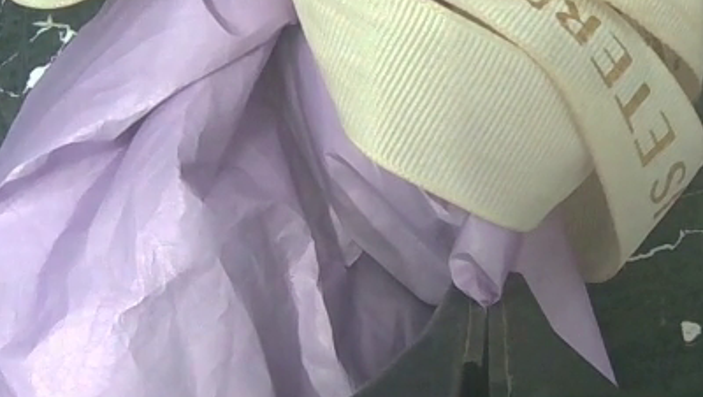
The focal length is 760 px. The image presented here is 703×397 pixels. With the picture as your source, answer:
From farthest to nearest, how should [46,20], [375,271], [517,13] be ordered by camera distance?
[46,20] > [375,271] > [517,13]

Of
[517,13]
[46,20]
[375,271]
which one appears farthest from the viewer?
[46,20]

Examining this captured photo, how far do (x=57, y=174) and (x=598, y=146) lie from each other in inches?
3.31

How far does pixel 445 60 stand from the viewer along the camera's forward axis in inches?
4.43

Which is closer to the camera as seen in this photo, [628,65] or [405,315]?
[628,65]

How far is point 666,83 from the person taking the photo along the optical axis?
0.124m

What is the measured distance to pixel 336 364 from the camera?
0.127 metres

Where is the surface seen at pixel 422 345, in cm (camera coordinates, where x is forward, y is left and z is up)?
(10.1, -1.0, -1.9)

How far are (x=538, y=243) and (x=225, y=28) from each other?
0.062 meters

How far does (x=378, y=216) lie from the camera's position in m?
0.132

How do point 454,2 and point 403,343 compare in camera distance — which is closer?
point 454,2

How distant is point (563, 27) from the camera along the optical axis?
115mm

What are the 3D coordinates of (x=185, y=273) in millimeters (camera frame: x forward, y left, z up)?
(119, 24, -11)

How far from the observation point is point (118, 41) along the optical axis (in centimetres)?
12.8

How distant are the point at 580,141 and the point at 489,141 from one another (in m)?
0.016

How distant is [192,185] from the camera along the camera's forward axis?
12.0 centimetres

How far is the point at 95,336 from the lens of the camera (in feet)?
0.396

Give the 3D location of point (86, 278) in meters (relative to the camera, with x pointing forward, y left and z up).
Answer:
(0.122, 0.038, -0.012)

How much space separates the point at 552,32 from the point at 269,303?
6.1 cm

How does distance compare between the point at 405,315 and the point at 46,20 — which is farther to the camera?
the point at 46,20

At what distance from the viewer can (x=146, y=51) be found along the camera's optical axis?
0.408ft

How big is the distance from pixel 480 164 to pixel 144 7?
59 millimetres
